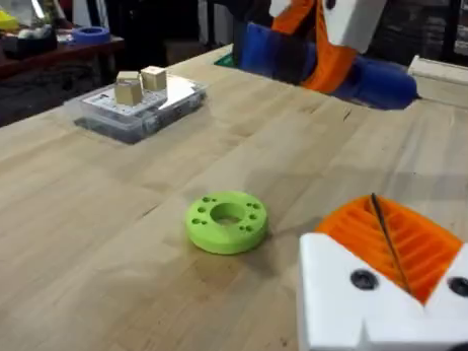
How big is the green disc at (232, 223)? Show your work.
Real size: about 8.3 cm
Edges: (185, 223), (266, 223)
Size in pixels = 266 - 185 = 81 px
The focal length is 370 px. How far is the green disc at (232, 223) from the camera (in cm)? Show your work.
Depth = focal length * real size / size in pixels = 370 * 8.3 / 81 = 37.9 cm
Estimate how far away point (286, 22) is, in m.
0.285
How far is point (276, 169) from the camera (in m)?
0.511
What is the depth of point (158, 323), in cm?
30.6
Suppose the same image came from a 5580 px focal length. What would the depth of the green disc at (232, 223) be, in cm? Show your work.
Depth = focal length * real size / size in pixels = 5580 * 8.3 / 81 = 571.8 cm
